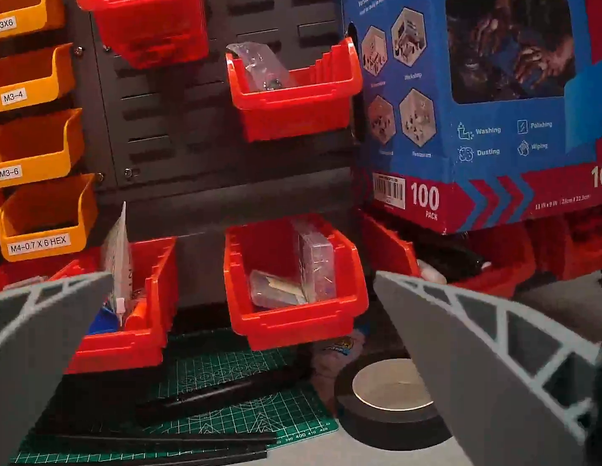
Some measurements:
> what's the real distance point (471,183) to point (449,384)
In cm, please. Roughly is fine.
23 centimeters.
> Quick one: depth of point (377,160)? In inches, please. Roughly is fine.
15 inches.
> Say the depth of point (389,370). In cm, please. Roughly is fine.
39 centimeters.
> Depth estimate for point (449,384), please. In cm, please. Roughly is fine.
9 centimeters.
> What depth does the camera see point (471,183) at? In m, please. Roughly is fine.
0.29 meters.
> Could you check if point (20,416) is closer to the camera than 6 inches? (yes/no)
Yes.
